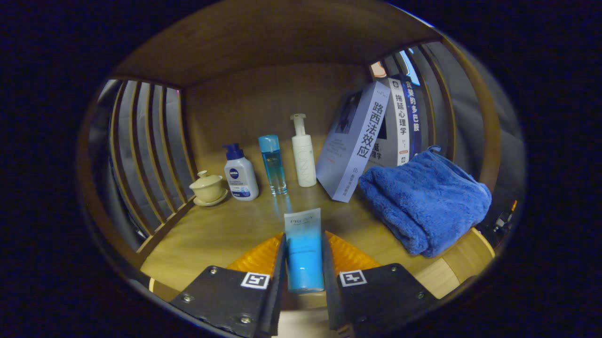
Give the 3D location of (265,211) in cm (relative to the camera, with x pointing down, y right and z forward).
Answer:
(7.7, -7.1, 27.0)

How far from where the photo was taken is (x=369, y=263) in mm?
75

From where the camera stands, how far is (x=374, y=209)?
0.218 meters

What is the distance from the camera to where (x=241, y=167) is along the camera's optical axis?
11.46 inches

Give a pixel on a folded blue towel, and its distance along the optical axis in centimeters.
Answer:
(425,202), 12.4 centimeters

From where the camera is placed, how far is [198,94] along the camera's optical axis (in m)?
0.289

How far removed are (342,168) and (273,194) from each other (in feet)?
0.549

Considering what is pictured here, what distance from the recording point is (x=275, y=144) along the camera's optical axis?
29.9cm

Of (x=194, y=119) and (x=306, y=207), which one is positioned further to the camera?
(x=194, y=119)

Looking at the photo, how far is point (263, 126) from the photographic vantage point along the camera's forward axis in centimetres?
35.6

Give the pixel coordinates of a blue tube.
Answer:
(304, 251)

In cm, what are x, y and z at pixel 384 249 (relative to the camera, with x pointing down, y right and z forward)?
(10.0, 9.5, 14.3)

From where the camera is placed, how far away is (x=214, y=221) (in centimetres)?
24.2

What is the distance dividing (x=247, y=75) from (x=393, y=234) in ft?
1.601

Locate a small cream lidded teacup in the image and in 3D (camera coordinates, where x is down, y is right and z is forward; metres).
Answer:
[208,188], at (0.032, -0.209, 0.287)

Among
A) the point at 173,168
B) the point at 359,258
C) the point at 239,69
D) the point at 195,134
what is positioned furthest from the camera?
the point at 195,134

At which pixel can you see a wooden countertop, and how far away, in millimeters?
(221,234), 204 millimeters

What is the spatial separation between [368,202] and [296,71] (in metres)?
0.396

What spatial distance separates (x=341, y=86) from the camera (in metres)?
0.342

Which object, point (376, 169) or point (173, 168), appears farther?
point (173, 168)

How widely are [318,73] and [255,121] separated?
0.224 m
